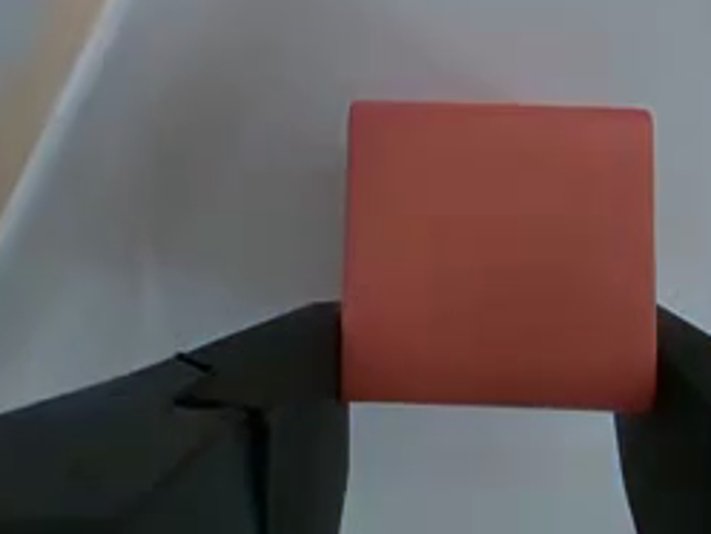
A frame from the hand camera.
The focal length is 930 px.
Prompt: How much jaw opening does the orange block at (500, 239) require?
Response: about 28 millimetres

